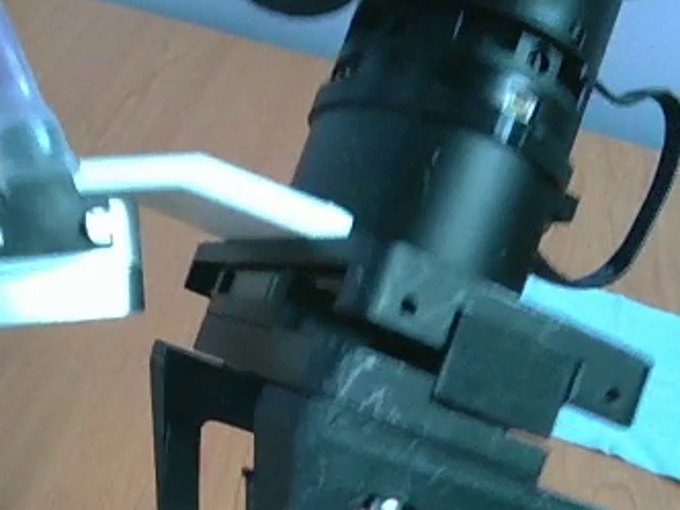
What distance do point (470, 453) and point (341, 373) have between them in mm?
26

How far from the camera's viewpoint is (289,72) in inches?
26.67

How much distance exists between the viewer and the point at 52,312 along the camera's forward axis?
0.433 ft

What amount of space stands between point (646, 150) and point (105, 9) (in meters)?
0.473

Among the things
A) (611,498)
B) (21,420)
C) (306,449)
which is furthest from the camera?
(611,498)

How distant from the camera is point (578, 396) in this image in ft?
0.464

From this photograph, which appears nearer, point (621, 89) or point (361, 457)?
point (361, 457)

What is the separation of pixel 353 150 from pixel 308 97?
19.80 inches

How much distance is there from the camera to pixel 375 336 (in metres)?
0.140

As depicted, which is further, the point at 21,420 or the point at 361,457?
the point at 21,420

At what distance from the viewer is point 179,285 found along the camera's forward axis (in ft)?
1.582

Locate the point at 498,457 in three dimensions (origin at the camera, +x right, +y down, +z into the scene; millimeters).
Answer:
(25, 33, 130)

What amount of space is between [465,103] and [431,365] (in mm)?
55

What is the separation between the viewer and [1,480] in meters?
0.367

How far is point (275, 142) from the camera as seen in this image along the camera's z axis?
605 mm

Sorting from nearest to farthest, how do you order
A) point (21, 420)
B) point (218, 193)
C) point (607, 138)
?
point (218, 193), point (21, 420), point (607, 138)

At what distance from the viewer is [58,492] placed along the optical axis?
0.369 metres

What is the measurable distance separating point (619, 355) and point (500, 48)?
0.209 ft

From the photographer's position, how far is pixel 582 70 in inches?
6.72

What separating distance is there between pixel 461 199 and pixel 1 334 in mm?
348

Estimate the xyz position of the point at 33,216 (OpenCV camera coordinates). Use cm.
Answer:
(-5.1, -0.7, 13.0)

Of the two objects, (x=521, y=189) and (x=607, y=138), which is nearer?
(x=521, y=189)

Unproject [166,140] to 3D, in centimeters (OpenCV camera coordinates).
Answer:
(-12.7, -8.3, 58.2)
